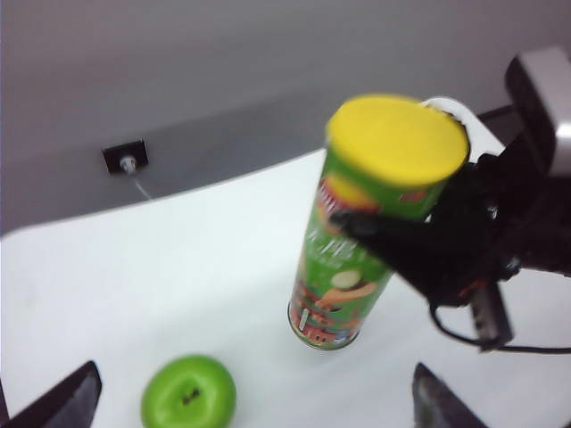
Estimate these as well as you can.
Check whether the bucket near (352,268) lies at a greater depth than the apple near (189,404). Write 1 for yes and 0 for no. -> 0
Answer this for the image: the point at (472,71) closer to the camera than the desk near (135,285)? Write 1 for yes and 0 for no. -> 0
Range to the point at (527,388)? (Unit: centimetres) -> 45.2 centimetres.
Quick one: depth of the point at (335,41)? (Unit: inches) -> 35.7 inches.
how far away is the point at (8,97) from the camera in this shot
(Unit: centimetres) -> 65.7 centimetres.
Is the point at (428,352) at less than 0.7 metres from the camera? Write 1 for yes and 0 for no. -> 1
